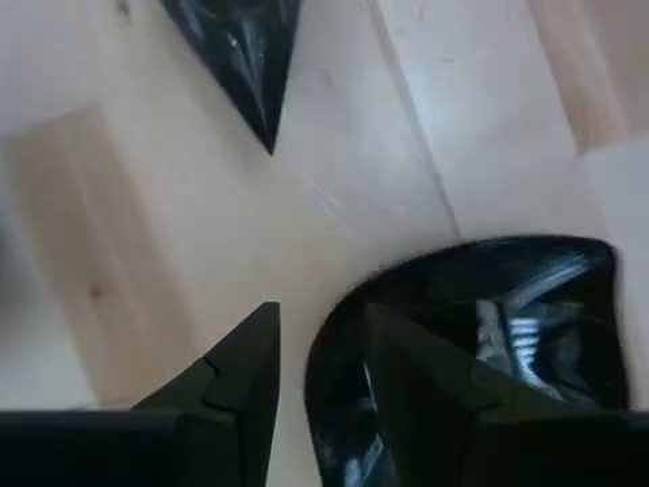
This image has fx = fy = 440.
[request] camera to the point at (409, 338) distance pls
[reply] 8.6cm.
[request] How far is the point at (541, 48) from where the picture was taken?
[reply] 14.5cm.
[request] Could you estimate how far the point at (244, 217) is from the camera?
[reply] 14.3cm.
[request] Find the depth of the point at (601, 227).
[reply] 14.7cm.
